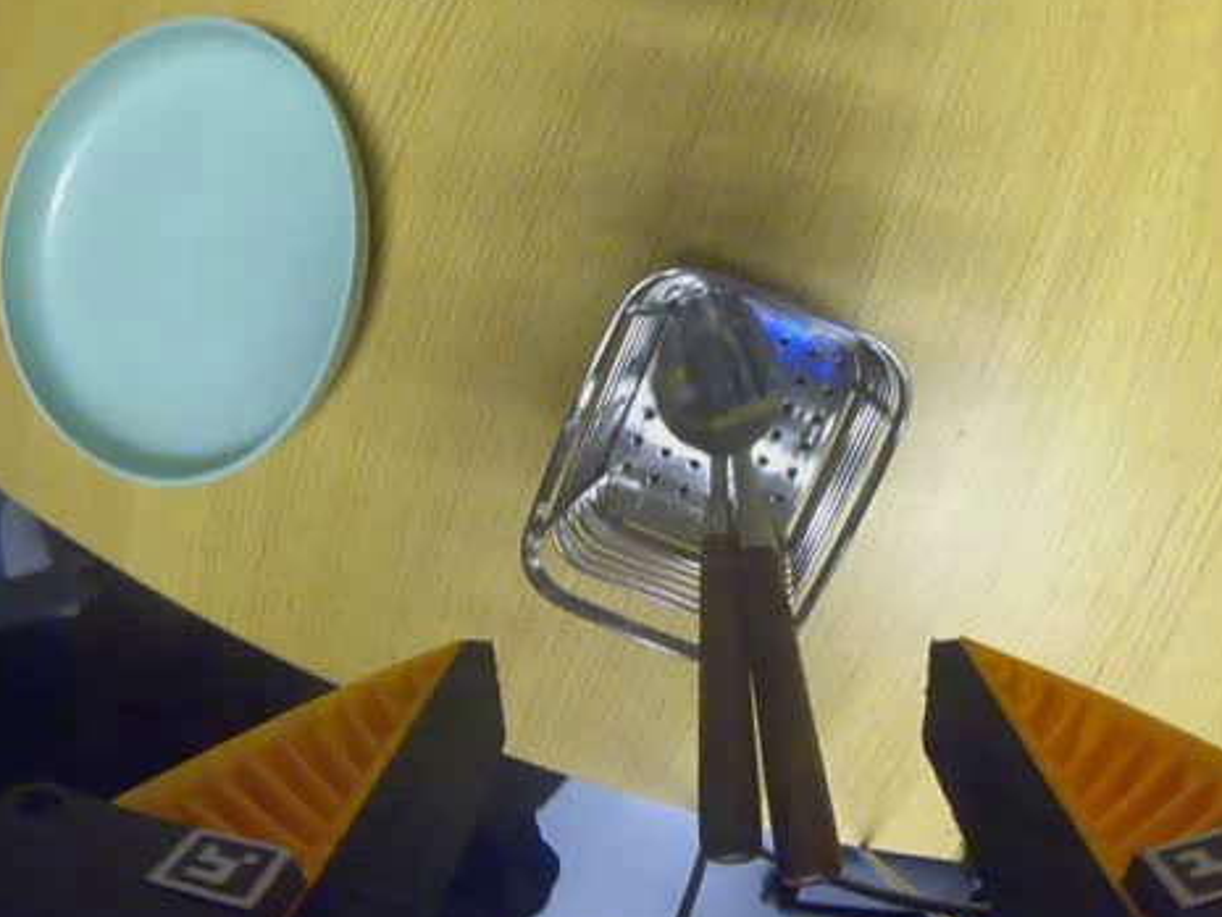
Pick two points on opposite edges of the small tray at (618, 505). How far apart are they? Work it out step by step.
True size ≈ 10.7 cm
Opposite edges: (572, 410), (852, 530)
Size in pixels = √((852 - 572)² + (530 - 410)²) = 305 px
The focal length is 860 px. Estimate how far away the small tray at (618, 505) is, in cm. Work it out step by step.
Depth = focal length × true size / size in pixels = 860 × 10.7 / 305 = 30.2 cm
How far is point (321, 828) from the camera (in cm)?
7.9
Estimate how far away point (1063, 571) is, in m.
0.28
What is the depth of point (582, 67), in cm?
30.1
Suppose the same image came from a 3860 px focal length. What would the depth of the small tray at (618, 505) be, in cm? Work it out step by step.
Depth = focal length × true size / size in pixels = 3860 × 10.7 / 305 = 135.4 cm
